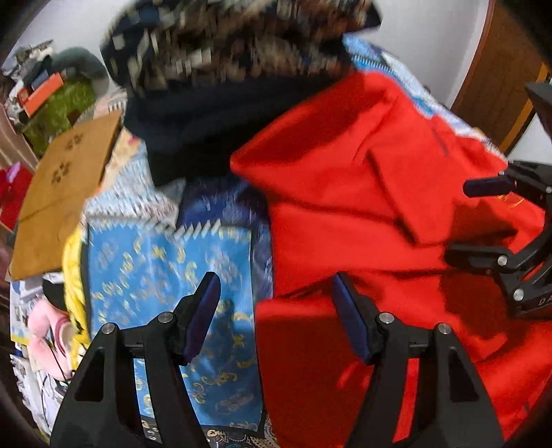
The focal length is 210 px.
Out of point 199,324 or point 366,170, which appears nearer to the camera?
point 199,324

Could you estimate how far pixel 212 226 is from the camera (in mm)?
199

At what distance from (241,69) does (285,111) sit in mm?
60

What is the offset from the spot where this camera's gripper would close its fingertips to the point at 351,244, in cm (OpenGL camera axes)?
(5.6, 1.8, -2.2)

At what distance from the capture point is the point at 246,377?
148mm

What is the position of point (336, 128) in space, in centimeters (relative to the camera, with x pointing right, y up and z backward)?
(6.0, 9.5, -19.4)

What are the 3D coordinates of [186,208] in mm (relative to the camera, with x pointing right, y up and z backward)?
(-95, 15, -206)

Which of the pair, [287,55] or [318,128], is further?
[318,128]

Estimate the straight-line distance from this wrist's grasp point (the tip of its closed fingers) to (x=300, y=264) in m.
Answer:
0.026

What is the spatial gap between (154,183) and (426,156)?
0.324 meters

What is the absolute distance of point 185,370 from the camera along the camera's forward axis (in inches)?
5.51

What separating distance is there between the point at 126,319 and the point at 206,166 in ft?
0.609

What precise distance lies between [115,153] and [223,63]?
354 mm

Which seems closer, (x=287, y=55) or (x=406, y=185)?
(x=287, y=55)

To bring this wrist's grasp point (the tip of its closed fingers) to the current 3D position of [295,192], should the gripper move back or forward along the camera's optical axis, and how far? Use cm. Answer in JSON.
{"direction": "forward", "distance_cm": 4.0}

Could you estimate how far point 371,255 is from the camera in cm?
14.7

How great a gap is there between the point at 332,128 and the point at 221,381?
0.260 meters

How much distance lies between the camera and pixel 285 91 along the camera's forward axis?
15.4cm

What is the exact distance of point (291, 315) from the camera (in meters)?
0.142

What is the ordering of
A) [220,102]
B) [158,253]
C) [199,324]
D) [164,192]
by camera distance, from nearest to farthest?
[199,324] → [220,102] → [158,253] → [164,192]

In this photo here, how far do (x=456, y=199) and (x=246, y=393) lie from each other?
0.945ft

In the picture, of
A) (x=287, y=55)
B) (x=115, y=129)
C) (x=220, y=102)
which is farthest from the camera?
(x=115, y=129)

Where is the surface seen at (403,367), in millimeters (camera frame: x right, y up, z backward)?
(40, -46, -46)

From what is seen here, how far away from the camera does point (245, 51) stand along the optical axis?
0.115m

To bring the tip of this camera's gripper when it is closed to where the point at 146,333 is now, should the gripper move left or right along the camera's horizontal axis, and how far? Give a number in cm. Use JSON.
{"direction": "left", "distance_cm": 4.9}

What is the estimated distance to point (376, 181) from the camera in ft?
0.588

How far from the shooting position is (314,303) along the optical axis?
144 mm
